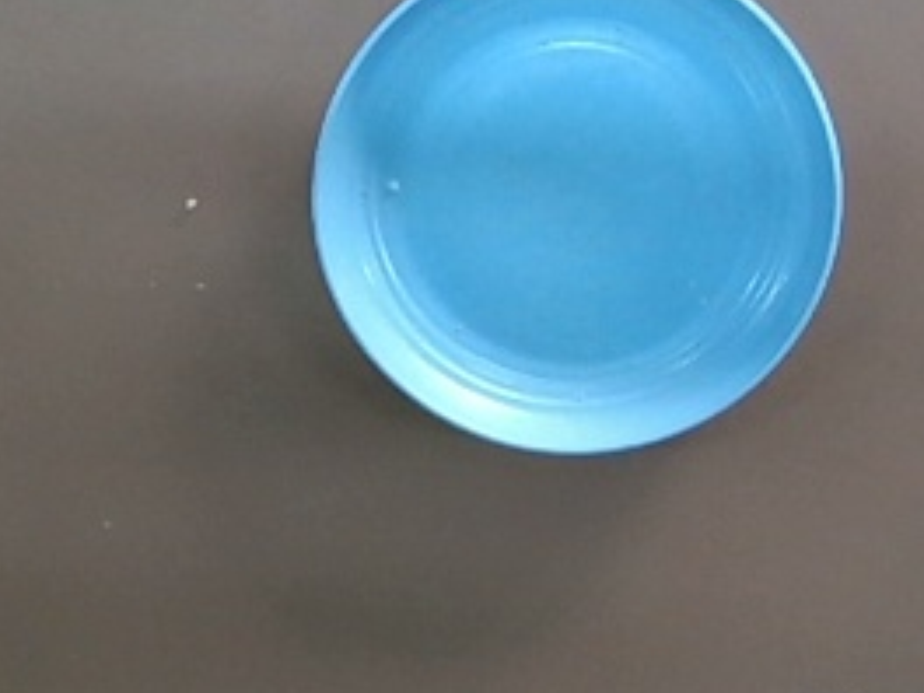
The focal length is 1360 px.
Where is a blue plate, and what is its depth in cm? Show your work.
Pixel: (582, 155)
Opposite edges: (344, 78), (811, 311)
Size in pixels = √((811 − 344)² + (311 − 78)²) = 522 px
Physical size ≈ 19.8 cm
Distance = focal length × physical size ÷ size in pixels = 1360 × 19.8 ÷ 522 = 51.6 cm
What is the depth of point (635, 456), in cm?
55.9
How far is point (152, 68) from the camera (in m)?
0.525
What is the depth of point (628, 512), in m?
0.565
